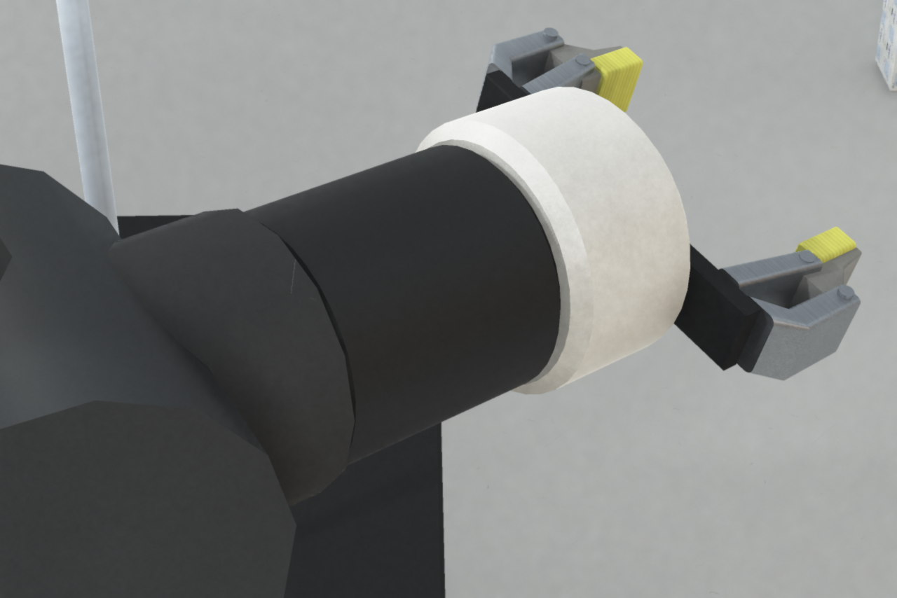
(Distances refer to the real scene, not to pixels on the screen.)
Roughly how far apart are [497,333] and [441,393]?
0.020 metres

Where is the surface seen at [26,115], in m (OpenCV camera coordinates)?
(-0.574, -0.251, 2.396)

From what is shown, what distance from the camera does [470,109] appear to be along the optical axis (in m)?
2.400

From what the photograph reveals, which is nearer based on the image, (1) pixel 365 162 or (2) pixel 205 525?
(2) pixel 205 525

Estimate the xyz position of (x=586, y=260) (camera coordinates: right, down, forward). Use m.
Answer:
(0.035, -0.010, 0.444)

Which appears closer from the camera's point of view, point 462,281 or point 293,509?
point 462,281

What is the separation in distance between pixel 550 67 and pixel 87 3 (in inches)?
6.08

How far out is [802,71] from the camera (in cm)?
248.8

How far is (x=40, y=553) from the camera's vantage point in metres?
0.344

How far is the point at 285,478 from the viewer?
1.326 ft

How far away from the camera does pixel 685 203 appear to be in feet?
7.192

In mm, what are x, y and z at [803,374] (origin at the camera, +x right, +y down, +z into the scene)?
(383, 81, 1897)

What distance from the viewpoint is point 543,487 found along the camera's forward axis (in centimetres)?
174.5

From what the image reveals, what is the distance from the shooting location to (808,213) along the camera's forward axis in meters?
2.169

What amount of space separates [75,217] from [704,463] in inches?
56.03

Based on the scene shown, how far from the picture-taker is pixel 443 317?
42.3 cm

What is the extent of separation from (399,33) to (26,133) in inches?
22.63

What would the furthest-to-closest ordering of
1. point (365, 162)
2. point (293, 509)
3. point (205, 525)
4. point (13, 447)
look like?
point (365, 162) → point (293, 509) → point (205, 525) → point (13, 447)

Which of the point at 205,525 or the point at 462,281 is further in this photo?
the point at 462,281

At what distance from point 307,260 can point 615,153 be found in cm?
9.5

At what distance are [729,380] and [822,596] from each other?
0.333m

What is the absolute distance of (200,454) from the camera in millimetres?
350

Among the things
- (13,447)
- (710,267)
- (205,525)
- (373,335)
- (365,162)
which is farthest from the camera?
(365,162)
